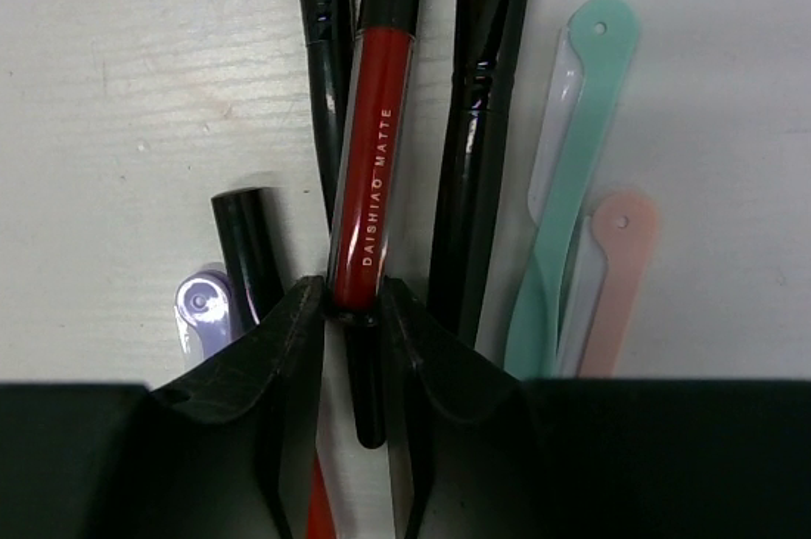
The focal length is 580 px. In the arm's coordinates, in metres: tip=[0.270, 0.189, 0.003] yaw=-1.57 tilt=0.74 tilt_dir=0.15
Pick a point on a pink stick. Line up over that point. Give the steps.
Pink stick: at (614, 271)
Where the gripper would land: (350, 291)
Gap right in the picture ≈ 0.065 m
Gap up in the picture ≈ 0.006 m
Picture right, in the arm's axes = (cos(yaw), sin(yaw)) = (cos(-1.57), sin(-1.57)) = (0.001, -1.000)
Picture up, in the arm's axes = (-sin(yaw), cos(yaw)) = (1.000, 0.001)
Move = gap right × picture right + gap up × picture up = 0.065 × (0.001, -1.000) + 0.006 × (1.000, 0.001) = (0.006, -0.065) m
New position = tip + move = (0.270, 0.189) + (0.006, -0.065) = (0.276, 0.124) m
Distance to move = √(0.006² + (-0.065)²) = 0.065 m
Lined up before moving (within 0.02 m)? 0.065 ≥ 0.02, so no
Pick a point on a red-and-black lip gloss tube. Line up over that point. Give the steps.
Red-and-black lip gloss tube: at (370, 139)
Where the gripper would land: (350, 291)
Gap right in the picture ≈ 0.007 m
Gap up in the picture ≈ 0.039 m
Picture right, in the arm's axes = (cos(yaw), sin(yaw)) = (cos(-1.57), sin(-1.57)) = (0.001, -1.000)
Picture up, in the arm's axes = (-sin(yaw), cos(yaw)) = (1.000, 0.001)
Move = gap right × picture right + gap up × picture up = 0.007 × (0.001, -1.000) + 0.039 × (1.000, 0.001) = (0.039, -0.007) m
New position = tip + move = (0.270, 0.189) + (0.039, -0.007) = (0.309, 0.182) m
Distance to move = √(0.039² + (-0.007)²) = 0.040 m
Lined up before moving (within 0.02 m)? 0.040 ≥ 0.02, so no
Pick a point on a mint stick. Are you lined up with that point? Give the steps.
Mint stick: at (569, 153)
Where the gripper would land: (350, 291)
Gap right in the picture ≈ 0.053 m
Gap up in the picture ≈ 0.035 m
Picture right, in the arm's axes = (cos(yaw), sin(yaw)) = (cos(-1.57), sin(-1.57)) = (0.001, -1.000)
Picture up, in the arm's axes = (-sin(yaw), cos(yaw)) = (1.000, 0.001)
Move = gap right × picture right + gap up × picture up = 0.053 × (0.001, -1.000) + 0.035 × (1.000, 0.001) = (0.035, -0.053) m
New position = tip + move = (0.270, 0.189) + (0.035, -0.053) = (0.305, 0.136) m
Distance to move = √(0.035² + (-0.053)²) = 0.064 m
Lined up (within 0.02 m)? 0.064 ≥ 0.02, so no
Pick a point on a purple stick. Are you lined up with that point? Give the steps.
Purple stick: at (201, 308)
Where the gripper would land: (350, 291)
Gap right in the picture ≈ -0.041 m
Gap up in the picture ≈ -0.006 m
Picture right, in the arm's axes = (cos(yaw), sin(yaw)) = (cos(-1.57), sin(-1.57)) = (0.001, -1.000)
Picture up, in the arm's axes = (-sin(yaw), cos(yaw)) = (1.000, 0.001)
Move = gap right × picture right + gap up × picture up = -0.041 × (0.001, -1.000) + (-0.006) × (1.000, 0.001) = (-0.006, 0.041) m
New position = tip + move = (0.270, 0.189) + (-0.006, 0.041) = (0.264, 0.230) m
Distance to move = √((-0.006)² + 0.041²) = 0.041 m
Lined up (within 0.02 m)? 0.041 ≥ 0.02, so no
